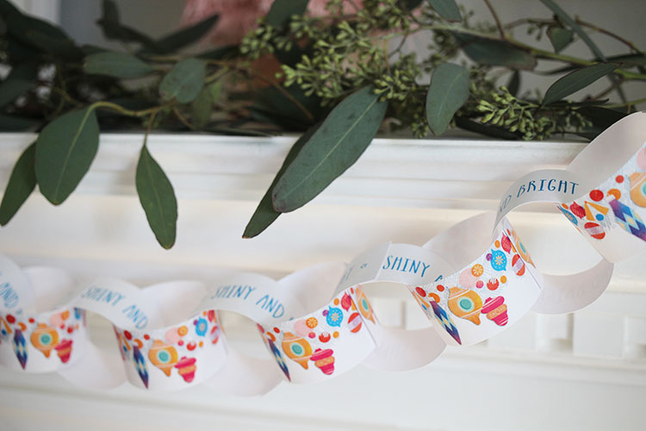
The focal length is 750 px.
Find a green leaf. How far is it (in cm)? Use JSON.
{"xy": [330, 149], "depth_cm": 44.1}
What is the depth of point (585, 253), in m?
0.478
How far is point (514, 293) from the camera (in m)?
0.426
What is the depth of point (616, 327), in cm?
48.6
